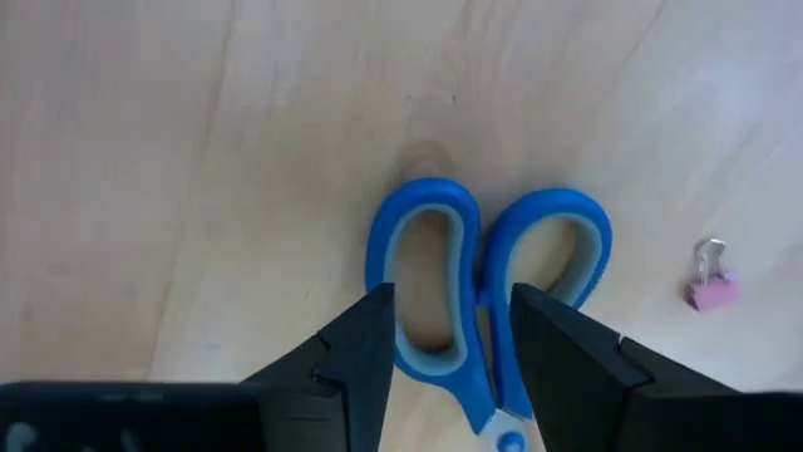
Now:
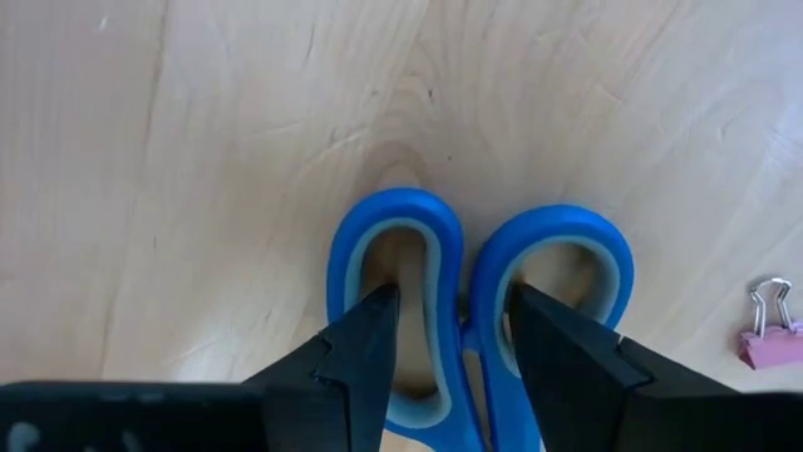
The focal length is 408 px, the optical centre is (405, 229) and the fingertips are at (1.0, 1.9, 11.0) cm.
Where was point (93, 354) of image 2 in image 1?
[147, 336]
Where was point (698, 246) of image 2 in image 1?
[657, 216]
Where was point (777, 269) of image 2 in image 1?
[716, 231]
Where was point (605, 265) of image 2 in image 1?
[591, 236]
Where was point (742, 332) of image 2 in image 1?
[689, 282]
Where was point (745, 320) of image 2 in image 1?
[692, 273]
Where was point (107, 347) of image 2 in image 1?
[160, 330]
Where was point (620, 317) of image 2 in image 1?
[601, 275]
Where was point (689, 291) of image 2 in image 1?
[651, 252]
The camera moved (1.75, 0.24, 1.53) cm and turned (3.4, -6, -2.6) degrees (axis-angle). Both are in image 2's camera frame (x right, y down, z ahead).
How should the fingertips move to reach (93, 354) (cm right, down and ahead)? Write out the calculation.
In image 1: (147, 336)
Lens distortion: small
With the camera's turn undone = (147, 336) rotated by (-3.4, 6, 2.6) degrees = (195, 345)
Disparity in x = 195 − 93 = 102 px
Pixels from centre = 195 − 405 = -210 px
Depth = (focal length × move right − pixels from centre × move ahead) ÷ disparity = (408 × 1.75 − (-210) × 1.53) ÷ 102 = (714 − (-321.3)) ÷ 102 = 1035.3 ÷ 102 = 10.2 cm
Right of the camera = (x − centre x) × depth ÷ focal length = (93 − 405) × 10.2 ÷ 408 = -7.8 cm
Down from the camera = (y − centre y) × depth ÷ focal length = (354 − 229) × 10.2 ÷ 408 = 3.1 cm
From the fingertips = (right, down, depth) − fingertips = (-7.8, 3.1, 10.2) − (1.0, 1.9, 11.0) = (-8.8, 1.2, -0.8) cm
Between the fingers? no
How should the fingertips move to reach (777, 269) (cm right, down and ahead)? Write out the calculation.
In image 1: (716, 231)
Lens distortion: small
With the camera's turn undone = (716, 231) rotated by (-3.4, 6, 2.6) degrees = (790, 273)
Disparity in x = 790 − 777 = 13 px
Pixels from centre = 790 − 405 = 385 px
Depth = (focal length × move right − pixels from centre × move ahead) ÷ disparity = (408 × 1.75 − 385 × 1.53) ÷ 13 = (714 − 589.05) ÷ 13 = 124.95 ÷ 13 = 9.6 cm
Right of the camera = (x − centre x) × depth ÷ focal length = (777 − 405) × 9.6 ÷ 408 = 8.8 cm
Down from the camera = (y − centre y) × depth ÷ focal length = (269 − 229) × 9.6 ÷ 408 = 0.9 cm
From the fingertips = (right, down, depth) − fingertips = (8.8, 0.9, 9.6) − (1.0, 1.9, 11.0) = (7.8, -1.0, -1.4) cm
Between the fingers? no
